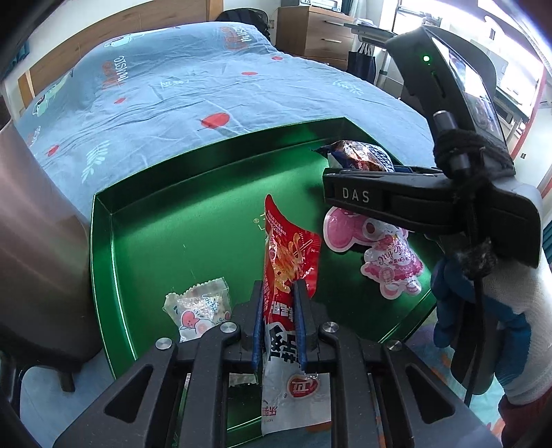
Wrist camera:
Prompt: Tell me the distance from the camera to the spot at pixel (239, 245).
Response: I'd estimate 16.1 cm.

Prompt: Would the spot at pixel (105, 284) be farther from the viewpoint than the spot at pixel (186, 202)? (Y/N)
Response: N.

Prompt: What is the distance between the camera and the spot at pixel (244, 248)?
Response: Roughly 16.0 cm from the viewpoint.

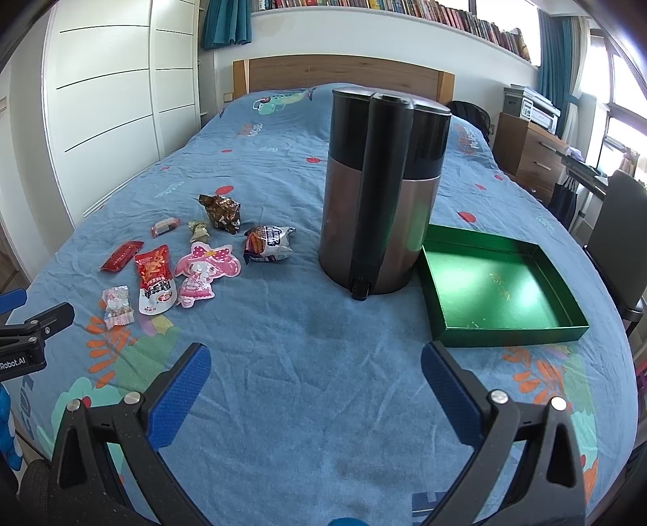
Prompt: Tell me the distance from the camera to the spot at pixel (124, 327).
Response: I'd estimate 24.6 cm.

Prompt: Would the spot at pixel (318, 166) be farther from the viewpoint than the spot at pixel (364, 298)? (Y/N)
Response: Y.

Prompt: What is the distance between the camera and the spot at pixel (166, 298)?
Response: Roughly 28.7 cm from the viewpoint.

